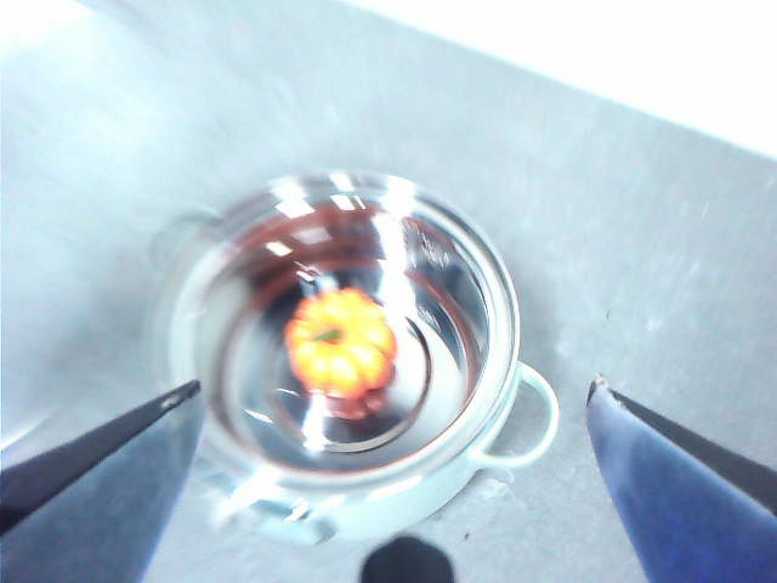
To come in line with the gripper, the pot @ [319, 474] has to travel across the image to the right.
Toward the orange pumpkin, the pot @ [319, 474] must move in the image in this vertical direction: up.
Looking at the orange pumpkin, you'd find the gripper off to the right in this shot.
